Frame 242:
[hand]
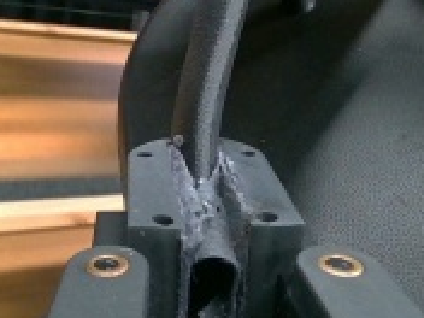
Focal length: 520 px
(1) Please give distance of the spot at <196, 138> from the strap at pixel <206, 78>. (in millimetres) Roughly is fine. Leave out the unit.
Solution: 18
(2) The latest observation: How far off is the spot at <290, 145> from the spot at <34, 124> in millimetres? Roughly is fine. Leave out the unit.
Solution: 115
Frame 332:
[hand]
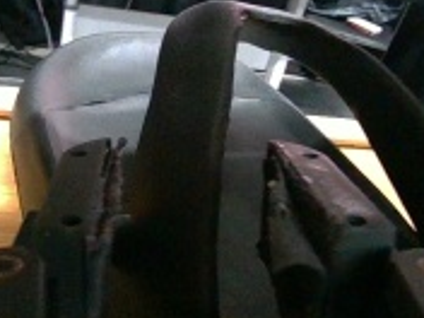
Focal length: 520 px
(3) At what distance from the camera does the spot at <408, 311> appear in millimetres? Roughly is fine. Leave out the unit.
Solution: 71
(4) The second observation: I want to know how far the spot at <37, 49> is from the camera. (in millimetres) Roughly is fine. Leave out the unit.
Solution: 1969
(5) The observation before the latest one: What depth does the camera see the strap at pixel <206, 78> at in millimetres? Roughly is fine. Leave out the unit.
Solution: 119
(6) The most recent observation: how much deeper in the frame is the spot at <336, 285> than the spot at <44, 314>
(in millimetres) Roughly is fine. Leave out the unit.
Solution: 21
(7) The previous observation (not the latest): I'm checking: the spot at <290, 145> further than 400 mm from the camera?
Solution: No.
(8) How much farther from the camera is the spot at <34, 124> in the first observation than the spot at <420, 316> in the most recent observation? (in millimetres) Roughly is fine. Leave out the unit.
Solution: 163
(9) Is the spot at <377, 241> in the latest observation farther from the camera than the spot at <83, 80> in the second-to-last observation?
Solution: No.
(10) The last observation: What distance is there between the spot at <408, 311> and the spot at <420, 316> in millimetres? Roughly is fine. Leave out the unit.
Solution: 3
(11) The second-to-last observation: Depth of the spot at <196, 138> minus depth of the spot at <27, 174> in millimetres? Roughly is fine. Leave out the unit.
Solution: -90
